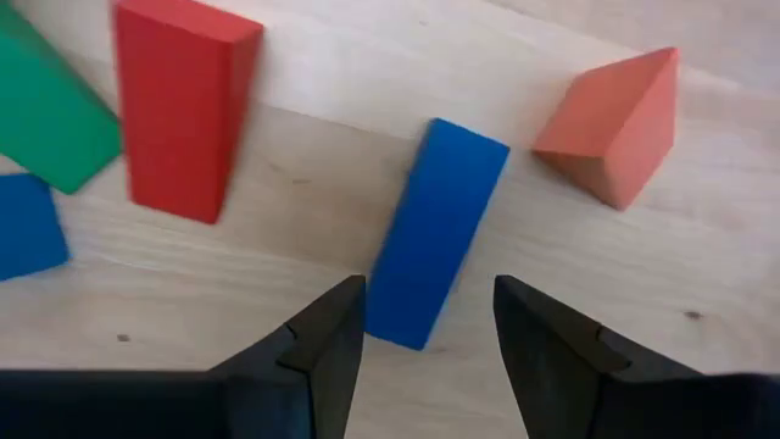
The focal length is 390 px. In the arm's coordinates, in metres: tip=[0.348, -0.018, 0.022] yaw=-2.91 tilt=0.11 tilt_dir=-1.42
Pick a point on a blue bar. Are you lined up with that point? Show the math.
Blue bar: pixel (435, 229)
Spot straight below the gripper: (425, 268)
Error right in the image: about 0.002 m
Error up in the image: about 0.013 m
Image right, in the arm's axes = (cos(yaw), sin(yaw)) = (cos(-2.91), sin(-2.91)) = (-0.973, -0.230)
Image up, in the arm's axes = (-sin(yaw), cos(yaw)) = (0.230, -0.973)
Move = error right * image right + error up * image up = 0.002 * (-0.973, -0.230) + 0.013 * (0.230, -0.973) = (0.001, -0.013) m
Target = tip + move = (0.348, -0.018) + (0.001, -0.013) = (0.349, -0.031) m
Length of the move = sqrt(0.001^2 + (-0.013)^2) = 0.013 m
Lined up (within 0.02 m)? 0.013 < 0.02, so yes
